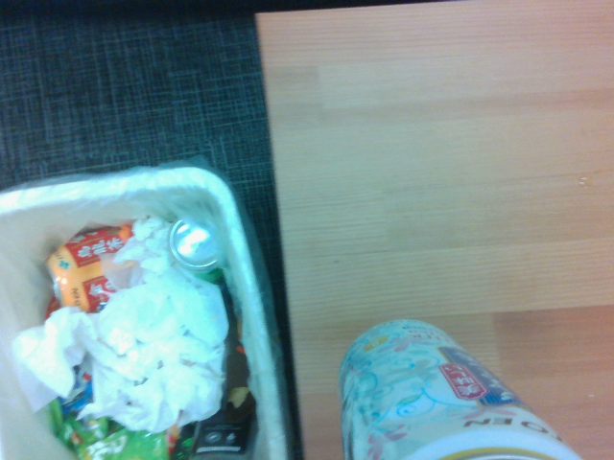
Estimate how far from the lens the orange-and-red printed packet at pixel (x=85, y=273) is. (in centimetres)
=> 56.5 cm.
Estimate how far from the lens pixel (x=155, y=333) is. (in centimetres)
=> 55.7 cm.
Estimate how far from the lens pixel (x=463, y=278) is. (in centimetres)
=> 38.4 cm.
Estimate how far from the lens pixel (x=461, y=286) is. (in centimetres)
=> 38.4 cm.
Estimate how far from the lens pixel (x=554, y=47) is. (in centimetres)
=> 39.2 cm.
